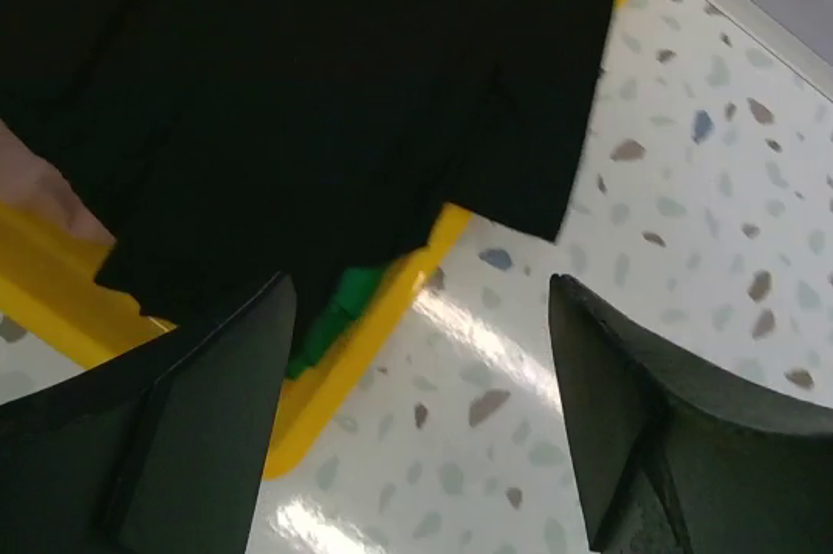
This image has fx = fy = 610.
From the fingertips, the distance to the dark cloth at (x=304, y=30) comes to 139 mm.
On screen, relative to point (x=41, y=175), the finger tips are lower.
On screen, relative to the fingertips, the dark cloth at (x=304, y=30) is higher.
